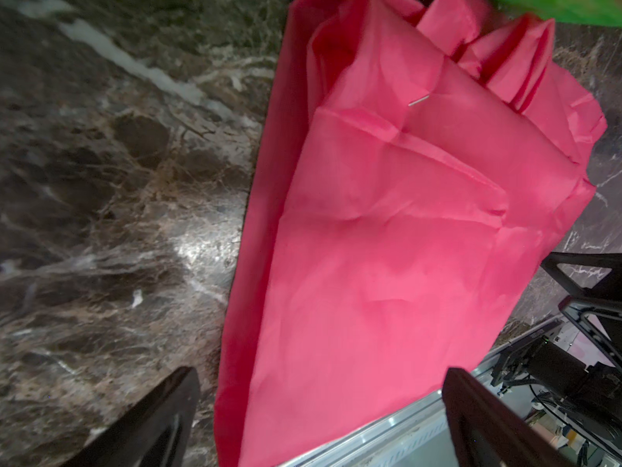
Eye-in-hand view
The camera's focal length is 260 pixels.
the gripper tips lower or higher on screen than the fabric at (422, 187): Lower
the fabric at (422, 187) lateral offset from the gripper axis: Right: 51 mm
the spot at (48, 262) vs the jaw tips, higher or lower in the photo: Higher
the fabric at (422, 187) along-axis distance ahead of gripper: 64 mm
